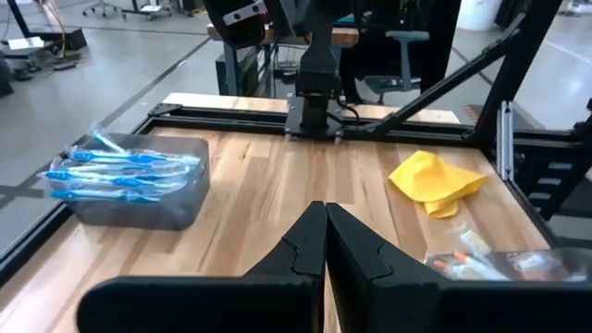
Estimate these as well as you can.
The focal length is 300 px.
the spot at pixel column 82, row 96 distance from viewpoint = 2.87 meters.
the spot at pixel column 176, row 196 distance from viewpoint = 0.42 meters.
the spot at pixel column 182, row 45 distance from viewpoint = 4.29 meters.
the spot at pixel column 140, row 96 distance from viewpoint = 2.90 meters.
